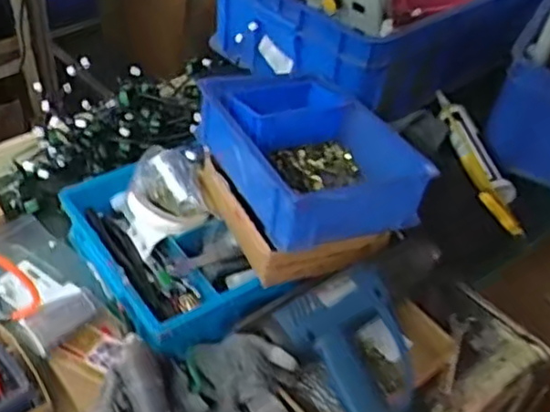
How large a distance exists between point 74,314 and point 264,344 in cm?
23.4

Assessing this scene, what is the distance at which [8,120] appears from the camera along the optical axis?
194.5 cm

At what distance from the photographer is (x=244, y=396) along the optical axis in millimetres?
727

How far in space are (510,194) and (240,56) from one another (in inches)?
21.19

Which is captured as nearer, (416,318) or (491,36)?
(416,318)

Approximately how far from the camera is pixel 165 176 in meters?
0.916

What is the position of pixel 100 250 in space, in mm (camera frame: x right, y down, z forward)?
(-218, 55, 826)

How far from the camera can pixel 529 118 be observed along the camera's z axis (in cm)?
108.9

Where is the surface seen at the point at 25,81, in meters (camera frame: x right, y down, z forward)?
(-0.714, -0.357, 1.887)

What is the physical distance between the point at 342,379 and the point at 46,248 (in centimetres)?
45.1

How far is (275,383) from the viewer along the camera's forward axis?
0.737 meters

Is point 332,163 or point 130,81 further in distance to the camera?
point 130,81

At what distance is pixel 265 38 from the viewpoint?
3.941ft

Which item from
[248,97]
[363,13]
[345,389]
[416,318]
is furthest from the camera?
[363,13]

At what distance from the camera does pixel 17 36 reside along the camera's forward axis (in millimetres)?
1817

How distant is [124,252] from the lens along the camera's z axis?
86.4cm

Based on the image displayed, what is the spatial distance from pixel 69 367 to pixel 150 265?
0.167 metres

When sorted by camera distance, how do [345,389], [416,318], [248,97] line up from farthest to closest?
[248,97] → [416,318] → [345,389]

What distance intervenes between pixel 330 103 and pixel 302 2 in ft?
0.787

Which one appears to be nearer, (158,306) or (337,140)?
(158,306)

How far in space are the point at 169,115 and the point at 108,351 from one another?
17.83 inches

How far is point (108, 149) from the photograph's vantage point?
3.431ft

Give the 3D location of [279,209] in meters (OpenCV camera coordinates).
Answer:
(0.005, 0.004, 0.747)
